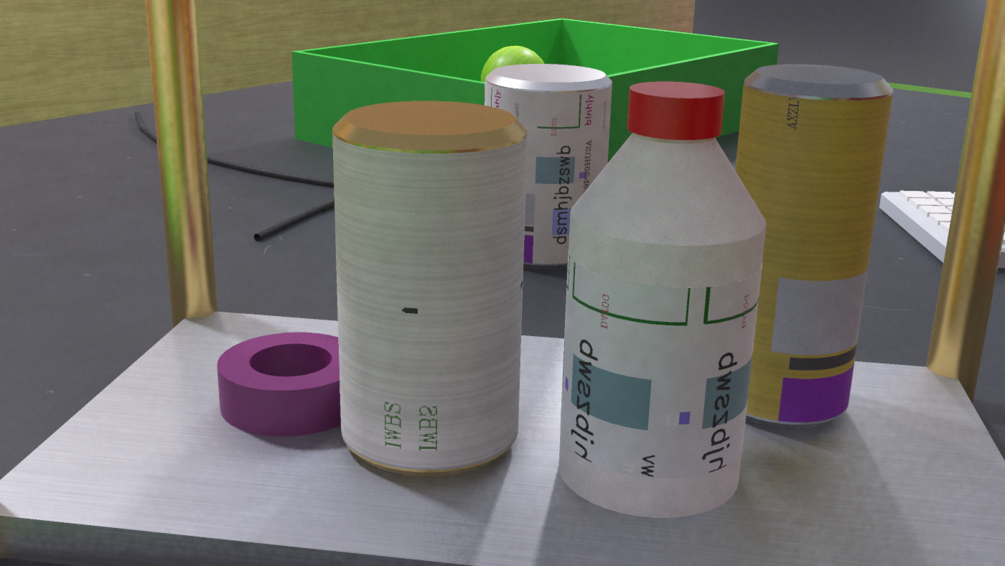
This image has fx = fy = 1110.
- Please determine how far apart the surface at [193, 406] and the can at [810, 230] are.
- 24.6 cm
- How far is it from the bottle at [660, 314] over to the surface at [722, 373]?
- 3.1 cm
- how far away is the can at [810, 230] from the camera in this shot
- 40.0 cm
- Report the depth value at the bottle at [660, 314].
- 34.5 cm
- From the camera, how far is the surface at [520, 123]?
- 37.6 cm
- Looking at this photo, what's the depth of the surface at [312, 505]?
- 37.1 cm
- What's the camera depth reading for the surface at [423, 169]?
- 34.9 cm
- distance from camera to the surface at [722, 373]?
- 35.7 cm
